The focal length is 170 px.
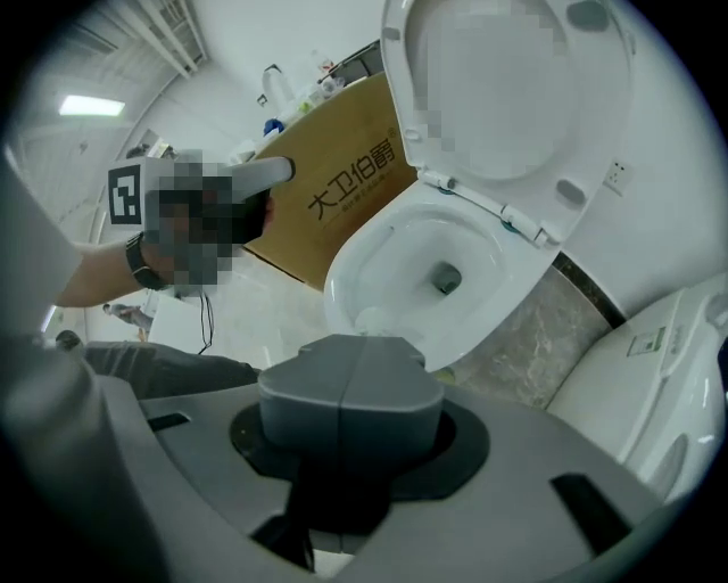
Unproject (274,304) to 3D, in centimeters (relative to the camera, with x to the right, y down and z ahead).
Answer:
(-62.0, 10.5, 110.7)

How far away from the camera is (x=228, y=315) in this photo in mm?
1352

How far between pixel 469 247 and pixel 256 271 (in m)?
1.571

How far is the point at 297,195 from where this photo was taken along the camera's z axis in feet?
1.460

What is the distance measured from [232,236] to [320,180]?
0.388 meters

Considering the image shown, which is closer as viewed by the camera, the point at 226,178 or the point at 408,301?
the point at 226,178

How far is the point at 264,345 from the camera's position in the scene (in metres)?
1.024

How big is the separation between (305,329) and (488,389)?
890 millimetres

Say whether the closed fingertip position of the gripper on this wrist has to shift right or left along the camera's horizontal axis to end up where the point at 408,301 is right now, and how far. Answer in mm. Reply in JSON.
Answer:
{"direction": "right", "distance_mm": 132}

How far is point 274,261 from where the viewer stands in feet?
1.782

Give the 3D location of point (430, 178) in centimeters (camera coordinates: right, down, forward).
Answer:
(15.1, -25.3, 33.6)

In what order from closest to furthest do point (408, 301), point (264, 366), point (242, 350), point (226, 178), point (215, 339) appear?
point (226, 178)
point (408, 301)
point (264, 366)
point (242, 350)
point (215, 339)

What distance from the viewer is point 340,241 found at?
2.085 feet

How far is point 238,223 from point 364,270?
0.319 metres

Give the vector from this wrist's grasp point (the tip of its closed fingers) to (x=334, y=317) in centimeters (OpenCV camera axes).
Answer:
(-5.5, 0.6, 25.3)

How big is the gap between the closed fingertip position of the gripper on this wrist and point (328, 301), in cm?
28.8

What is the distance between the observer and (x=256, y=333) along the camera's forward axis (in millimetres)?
1099

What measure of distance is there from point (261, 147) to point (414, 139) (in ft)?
1.207

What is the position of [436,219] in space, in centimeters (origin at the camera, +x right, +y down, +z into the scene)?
(18.1, -17.6, 39.4)

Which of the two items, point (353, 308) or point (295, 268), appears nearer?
point (353, 308)

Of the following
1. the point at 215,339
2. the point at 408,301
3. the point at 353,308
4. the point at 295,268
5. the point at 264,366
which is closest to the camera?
the point at 353,308

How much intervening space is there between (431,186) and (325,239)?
387 mm

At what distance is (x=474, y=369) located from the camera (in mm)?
497

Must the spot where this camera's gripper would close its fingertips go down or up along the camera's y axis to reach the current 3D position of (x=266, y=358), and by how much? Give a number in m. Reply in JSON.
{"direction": "down", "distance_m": 0.392}

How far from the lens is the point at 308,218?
510 mm

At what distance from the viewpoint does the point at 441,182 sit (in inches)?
12.48

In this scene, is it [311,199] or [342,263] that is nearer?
[342,263]
